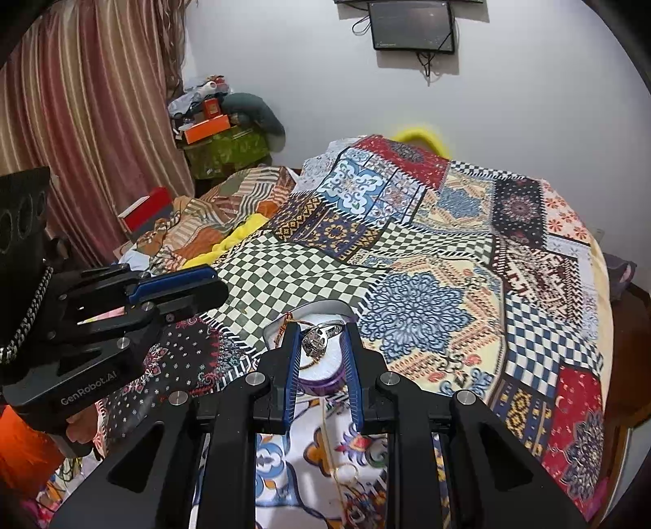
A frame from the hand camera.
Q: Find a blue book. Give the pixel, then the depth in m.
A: Not found.
Q: Where in the image can you see the patchwork bedspread?
A: (439, 260)
Q: distance camera the spot at pixel (195, 383)
I need it in m. Number only.
A: 0.243
